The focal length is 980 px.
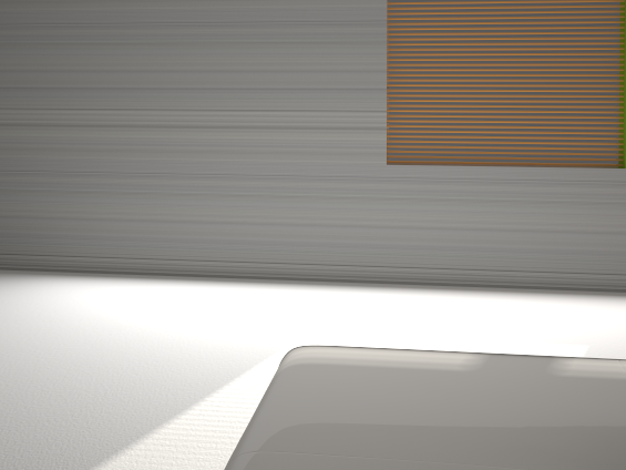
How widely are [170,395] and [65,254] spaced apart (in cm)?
234

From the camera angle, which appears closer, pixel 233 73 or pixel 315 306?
pixel 315 306

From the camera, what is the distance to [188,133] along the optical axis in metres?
5.57

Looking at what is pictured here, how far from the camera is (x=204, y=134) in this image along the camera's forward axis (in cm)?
557

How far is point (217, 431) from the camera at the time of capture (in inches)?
131

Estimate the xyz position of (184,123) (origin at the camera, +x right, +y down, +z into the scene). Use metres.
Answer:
(-0.74, -0.64, 5.57)

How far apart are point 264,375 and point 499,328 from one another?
4.20 ft

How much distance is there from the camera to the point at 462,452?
1.80 meters

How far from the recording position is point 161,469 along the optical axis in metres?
3.03

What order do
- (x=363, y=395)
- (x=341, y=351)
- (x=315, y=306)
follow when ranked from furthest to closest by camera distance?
(x=315, y=306), (x=341, y=351), (x=363, y=395)

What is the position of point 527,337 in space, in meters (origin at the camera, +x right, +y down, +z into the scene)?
(0.95, 0.45, 4.52)

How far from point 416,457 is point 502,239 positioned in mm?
3791

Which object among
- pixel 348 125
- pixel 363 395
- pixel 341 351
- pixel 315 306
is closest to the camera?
pixel 363 395

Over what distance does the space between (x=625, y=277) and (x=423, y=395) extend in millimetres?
3605

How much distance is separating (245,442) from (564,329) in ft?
10.1

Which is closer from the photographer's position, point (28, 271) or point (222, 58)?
point (222, 58)

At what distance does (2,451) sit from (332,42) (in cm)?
304

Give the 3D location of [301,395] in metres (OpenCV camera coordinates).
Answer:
(-0.02, 0.33, 2.09)

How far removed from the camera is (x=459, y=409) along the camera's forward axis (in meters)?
2.02

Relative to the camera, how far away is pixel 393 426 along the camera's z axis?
192 centimetres

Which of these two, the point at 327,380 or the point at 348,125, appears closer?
the point at 327,380

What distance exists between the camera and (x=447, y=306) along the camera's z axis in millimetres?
5068

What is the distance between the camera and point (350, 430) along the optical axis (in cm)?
190
